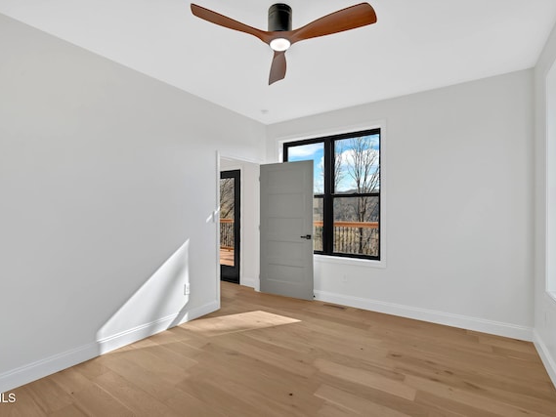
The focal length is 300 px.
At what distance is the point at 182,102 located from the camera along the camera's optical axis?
11.6ft

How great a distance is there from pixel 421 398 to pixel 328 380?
65cm

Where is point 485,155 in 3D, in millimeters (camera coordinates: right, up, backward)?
(2202, 561, -3243)

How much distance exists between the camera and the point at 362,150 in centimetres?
428

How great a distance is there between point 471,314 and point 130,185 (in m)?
3.83

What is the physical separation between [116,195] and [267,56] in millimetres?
1904

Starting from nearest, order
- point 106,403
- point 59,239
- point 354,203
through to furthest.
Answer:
point 106,403, point 59,239, point 354,203

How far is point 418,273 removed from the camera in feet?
11.9

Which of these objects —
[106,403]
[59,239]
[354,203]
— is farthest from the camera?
[354,203]

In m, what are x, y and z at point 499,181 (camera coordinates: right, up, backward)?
(2.30, 0.28, -3.17)

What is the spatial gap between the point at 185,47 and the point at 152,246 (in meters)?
1.94

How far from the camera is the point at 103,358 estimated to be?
2.66 m

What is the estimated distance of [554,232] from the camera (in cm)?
251

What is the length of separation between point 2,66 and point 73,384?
2388 mm

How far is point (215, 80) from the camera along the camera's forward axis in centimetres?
327

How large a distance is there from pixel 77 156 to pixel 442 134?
12.2 feet

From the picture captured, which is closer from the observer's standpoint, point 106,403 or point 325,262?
point 106,403

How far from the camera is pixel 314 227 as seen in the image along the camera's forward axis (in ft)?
14.8

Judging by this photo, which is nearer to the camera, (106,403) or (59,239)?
(106,403)

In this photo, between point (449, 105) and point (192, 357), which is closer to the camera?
point (192, 357)

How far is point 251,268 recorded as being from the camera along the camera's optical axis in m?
5.16

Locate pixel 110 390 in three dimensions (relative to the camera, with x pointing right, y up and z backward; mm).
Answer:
(-1217, -1323, -2207)

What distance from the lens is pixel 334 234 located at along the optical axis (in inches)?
176
